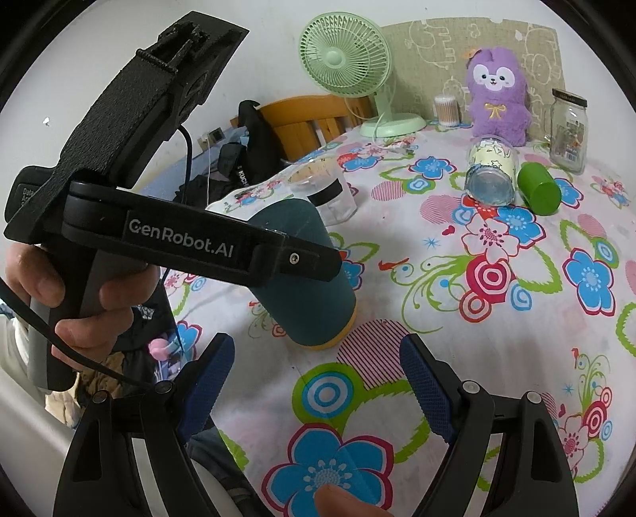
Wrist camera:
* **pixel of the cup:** (307, 308)
